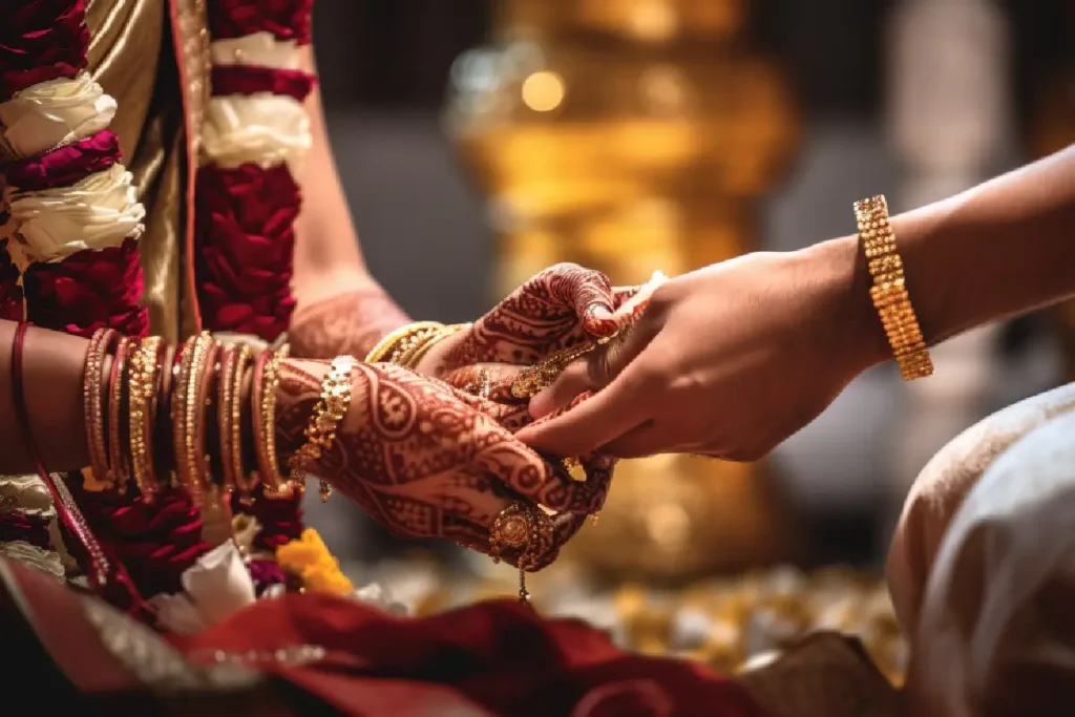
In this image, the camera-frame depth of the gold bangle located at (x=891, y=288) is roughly 780 mm.
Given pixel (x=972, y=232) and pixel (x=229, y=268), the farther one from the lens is pixel (x=229, y=268).
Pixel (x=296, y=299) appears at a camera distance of 945 mm.
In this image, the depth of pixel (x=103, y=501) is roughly 848 mm.
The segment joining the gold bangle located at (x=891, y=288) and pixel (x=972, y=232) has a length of 34 mm.
